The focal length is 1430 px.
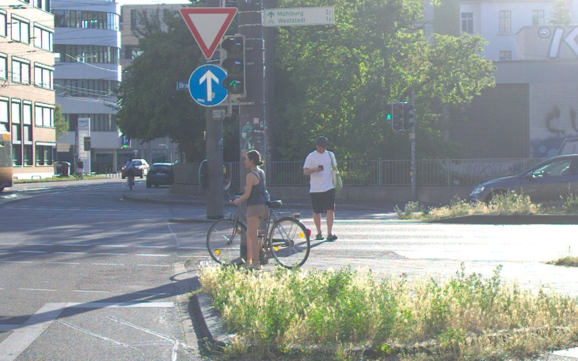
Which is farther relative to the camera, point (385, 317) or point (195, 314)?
point (195, 314)

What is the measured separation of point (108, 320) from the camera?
13.0 m

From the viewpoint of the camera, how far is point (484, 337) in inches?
422

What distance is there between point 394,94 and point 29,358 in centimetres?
3633

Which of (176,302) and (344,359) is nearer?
(344,359)

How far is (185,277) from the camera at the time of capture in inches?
702

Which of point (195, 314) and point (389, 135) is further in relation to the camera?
point (389, 135)

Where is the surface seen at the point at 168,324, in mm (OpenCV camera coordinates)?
(-1072, 1276, 12678)

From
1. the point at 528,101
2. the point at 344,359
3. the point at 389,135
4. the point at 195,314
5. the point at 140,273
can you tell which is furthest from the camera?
the point at 528,101

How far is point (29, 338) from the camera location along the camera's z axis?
11.6 m

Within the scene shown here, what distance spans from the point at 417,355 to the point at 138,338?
2598mm

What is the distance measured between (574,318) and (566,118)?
142 feet

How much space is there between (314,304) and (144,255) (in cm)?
979

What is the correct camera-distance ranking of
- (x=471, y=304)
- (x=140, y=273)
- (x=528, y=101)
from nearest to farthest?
(x=471, y=304) → (x=140, y=273) → (x=528, y=101)

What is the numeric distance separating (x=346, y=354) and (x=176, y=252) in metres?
12.2

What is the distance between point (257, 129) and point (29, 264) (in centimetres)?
3391

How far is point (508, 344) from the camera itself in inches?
423

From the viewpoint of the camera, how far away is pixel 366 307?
11090 mm

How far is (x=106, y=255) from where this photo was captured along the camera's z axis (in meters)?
21.4

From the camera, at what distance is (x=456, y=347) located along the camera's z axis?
1054 centimetres

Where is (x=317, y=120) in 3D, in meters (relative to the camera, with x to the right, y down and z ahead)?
(0.97, -2.01, 48.25)

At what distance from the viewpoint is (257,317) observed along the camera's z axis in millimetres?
11330

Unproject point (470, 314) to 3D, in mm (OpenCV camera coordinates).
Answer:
(1486, 1085, 11656)
